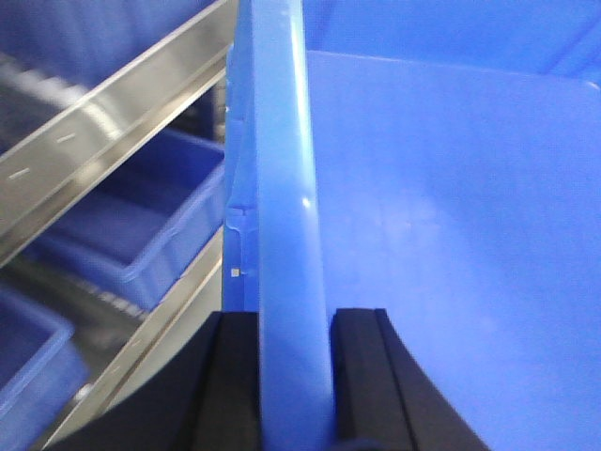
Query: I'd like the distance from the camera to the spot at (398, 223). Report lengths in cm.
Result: about 29.4 cm
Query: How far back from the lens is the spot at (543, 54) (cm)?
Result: about 36.2 cm
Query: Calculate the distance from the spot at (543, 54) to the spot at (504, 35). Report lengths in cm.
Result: about 4.0 cm
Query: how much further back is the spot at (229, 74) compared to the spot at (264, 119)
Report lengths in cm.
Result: about 12.5 cm
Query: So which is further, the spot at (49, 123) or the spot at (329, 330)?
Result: the spot at (49, 123)
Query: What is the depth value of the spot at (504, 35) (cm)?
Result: about 34.9 cm
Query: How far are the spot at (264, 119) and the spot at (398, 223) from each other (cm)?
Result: about 19.8 cm
